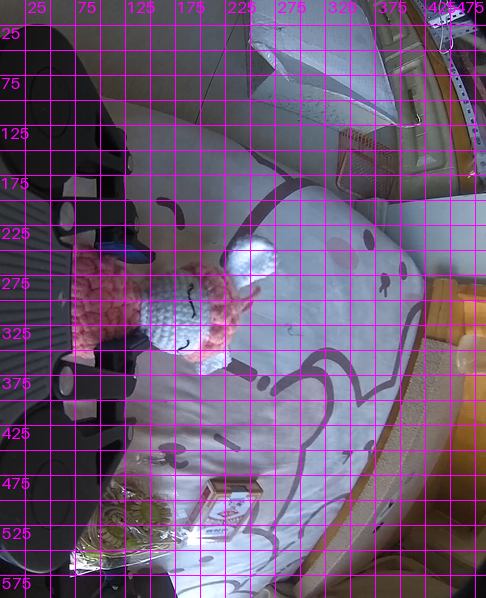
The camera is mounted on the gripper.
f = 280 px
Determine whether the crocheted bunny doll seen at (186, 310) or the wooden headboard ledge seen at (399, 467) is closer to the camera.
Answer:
The crocheted bunny doll
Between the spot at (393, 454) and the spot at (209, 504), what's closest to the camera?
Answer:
The spot at (209, 504)
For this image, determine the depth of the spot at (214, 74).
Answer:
~354 mm
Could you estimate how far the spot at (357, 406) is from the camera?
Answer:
~287 mm
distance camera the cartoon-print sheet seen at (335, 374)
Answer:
~264 mm
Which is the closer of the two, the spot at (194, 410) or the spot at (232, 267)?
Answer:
The spot at (232, 267)
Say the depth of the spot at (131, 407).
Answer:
~192 mm
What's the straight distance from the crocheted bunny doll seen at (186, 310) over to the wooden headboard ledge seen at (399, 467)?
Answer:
~374 mm
